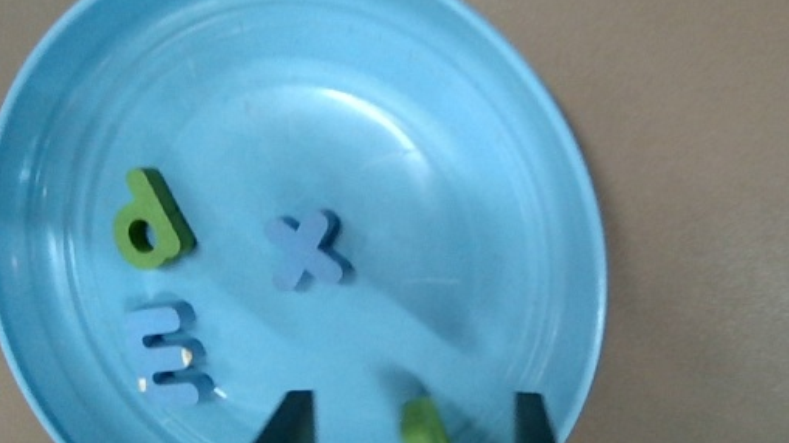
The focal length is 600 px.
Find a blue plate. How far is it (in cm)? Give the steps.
Pixel: (459, 89)
Edges: (9, 93), (581, 404)
Size in pixels = sqrt((581 - 9)^2 + (404 - 93)^2) = 651 px
True size: about 19.6 cm
Distance from the camera = focal length * true size / size in pixels = 600 * 19.6 / 651 = 18.1 cm
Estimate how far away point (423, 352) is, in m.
0.199
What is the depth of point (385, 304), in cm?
19.9
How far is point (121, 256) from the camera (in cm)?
20.9
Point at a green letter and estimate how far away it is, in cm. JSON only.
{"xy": [427, 440], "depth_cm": 18.7}
